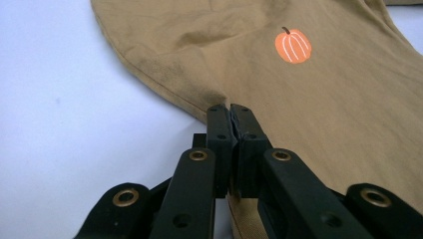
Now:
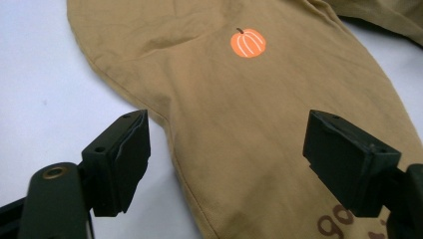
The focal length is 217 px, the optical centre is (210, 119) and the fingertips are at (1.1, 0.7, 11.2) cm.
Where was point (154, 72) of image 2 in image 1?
[194, 68]
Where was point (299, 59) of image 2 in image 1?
[351, 70]
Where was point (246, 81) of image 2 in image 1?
[290, 89]
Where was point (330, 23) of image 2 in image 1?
[388, 32]
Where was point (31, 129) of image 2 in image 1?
[42, 132]
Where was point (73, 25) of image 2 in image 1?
[98, 13]
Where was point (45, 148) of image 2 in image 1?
[57, 156]
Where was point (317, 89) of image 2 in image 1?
[373, 106]
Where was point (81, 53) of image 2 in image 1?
[107, 45]
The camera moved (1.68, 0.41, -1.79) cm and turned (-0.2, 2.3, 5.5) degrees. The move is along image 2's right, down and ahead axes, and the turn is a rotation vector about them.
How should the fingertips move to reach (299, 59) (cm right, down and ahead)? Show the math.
Same point in image 1: (351, 70)
Lens distortion: small
Corrected for the turn = (351, 70) rotated by (0.2, -2.3, -5.5) degrees = (334, 58)
Shift in x = 334 - 299 = 35 px
Pixels from centre = 334 - 210 = 124 px
Depth = (focal length · move right - pixels from centre · move ahead) / shift = (217 · 1.68 - 124 · (-1.79)) / 35 = (364.56 - (-221.96)) / 35 = 586.52 / 35 = 16.8 cm
Right of the camera = (x - centre x) · depth / focal length = (299 - 210) · 16.8 / 217 = 6.9 cm
Down from the camera = (y - centre y) · depth / focal length = (59 - 119) · 16.8 / 217 = -4.6 cm
Offset = (right, down, depth) - fingertips = (6.9, -4.6, 16.8) - (1.1, 0.7, 11.2) = (5.8, -5.3, 5.6) cm
Between the fingers? no
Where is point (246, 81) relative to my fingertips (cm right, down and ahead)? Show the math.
Same point in image 1: (290, 89)
Lens distortion: small
Corrected for the turn = (290, 89) rotated by (0.2, -2.3, -5.5) degrees = (277, 82)
Shift in x = 277 - 246 = 31 px
Pixels from centre = 277 - 210 = 67 px
Depth = (focal length · move right - pixels from centre · move ahead) / shift = (217 · 1.68 - 67 · (-1.79)) / 31 = (364.56 - (-119.93)) / 31 = 484.49 / 31 = 15.6 cm
Right of the camera = (x - centre x) · depth / focal length = (246 - 210) · 15.6 / 217 = 2.6 cm
Down from the camera = (y - centre y) · depth / focal length = (81 - 119) · 15.6 / 217 = -2.7 cm
Offset = (right, down, depth) - fingertips = (2.6, -2.7, 15.6) - (1.1, 0.7, 11.2) = (1.5, -3.4, 4.4) cm
Between the fingers? no
